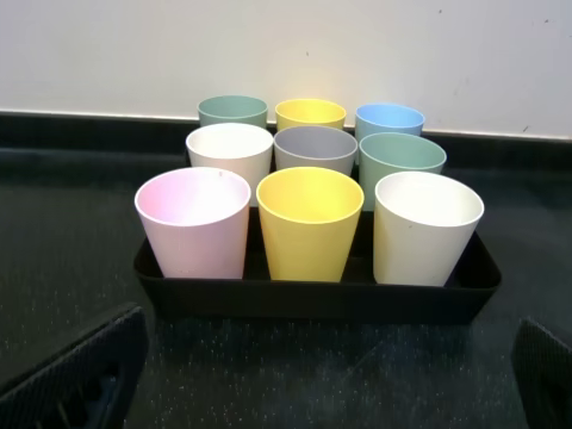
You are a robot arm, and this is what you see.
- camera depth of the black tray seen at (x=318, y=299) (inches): 11.0
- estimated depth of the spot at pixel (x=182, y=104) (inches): 21.1
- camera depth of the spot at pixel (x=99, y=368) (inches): 3.1
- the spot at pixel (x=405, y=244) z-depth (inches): 10.6
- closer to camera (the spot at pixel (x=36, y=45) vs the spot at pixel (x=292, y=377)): spot at pixel (x=292, y=377)
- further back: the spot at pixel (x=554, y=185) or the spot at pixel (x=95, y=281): spot at pixel (x=554, y=185)
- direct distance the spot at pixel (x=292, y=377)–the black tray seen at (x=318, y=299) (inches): 2.2
